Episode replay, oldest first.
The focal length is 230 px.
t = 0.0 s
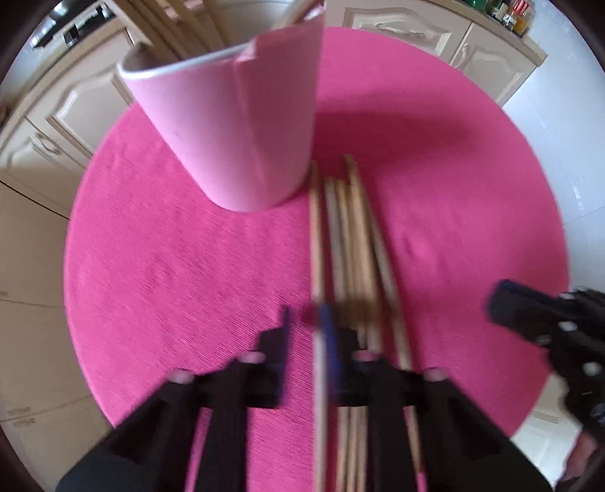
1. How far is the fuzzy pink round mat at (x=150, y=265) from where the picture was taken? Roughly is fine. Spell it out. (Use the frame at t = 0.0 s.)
fourteen centimetres
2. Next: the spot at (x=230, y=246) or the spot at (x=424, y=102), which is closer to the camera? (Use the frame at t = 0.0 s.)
the spot at (x=230, y=246)
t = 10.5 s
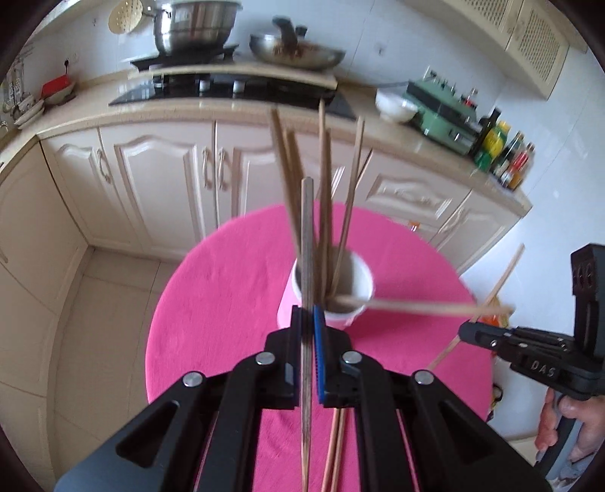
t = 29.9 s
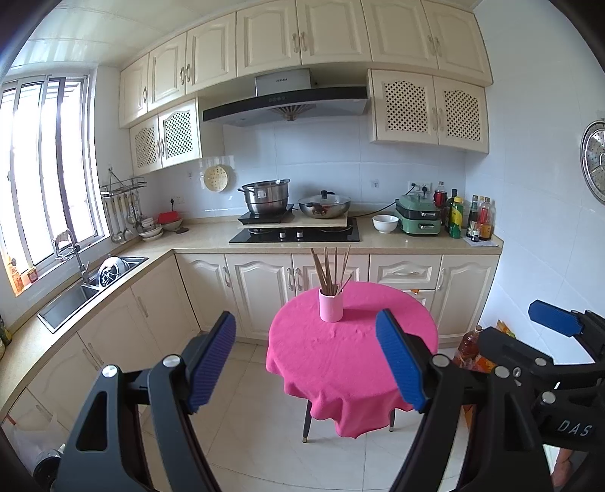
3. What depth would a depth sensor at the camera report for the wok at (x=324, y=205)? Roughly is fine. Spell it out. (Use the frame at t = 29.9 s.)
one hundred twenty-seven centimetres
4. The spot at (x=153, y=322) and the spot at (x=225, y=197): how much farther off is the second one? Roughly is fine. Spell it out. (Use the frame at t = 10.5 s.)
forty-five centimetres
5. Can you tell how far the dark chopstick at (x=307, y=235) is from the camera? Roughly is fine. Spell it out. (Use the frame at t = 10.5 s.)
fourteen centimetres
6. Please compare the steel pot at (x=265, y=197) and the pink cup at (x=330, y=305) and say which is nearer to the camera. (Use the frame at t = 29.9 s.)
the pink cup
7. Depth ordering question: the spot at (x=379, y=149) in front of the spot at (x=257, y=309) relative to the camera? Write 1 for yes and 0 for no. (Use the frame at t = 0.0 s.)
0
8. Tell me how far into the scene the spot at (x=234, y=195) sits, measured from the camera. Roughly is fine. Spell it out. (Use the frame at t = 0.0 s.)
thirteen centimetres
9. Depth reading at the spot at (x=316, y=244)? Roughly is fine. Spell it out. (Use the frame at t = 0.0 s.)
fourteen centimetres
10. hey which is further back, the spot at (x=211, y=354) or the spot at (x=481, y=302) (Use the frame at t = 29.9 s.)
the spot at (x=481, y=302)
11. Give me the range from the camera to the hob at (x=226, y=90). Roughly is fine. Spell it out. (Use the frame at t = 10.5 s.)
fifty-two centimetres
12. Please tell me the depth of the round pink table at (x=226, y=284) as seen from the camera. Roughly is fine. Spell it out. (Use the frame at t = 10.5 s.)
thirty centimetres
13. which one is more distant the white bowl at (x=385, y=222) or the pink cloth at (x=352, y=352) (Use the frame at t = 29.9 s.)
the white bowl
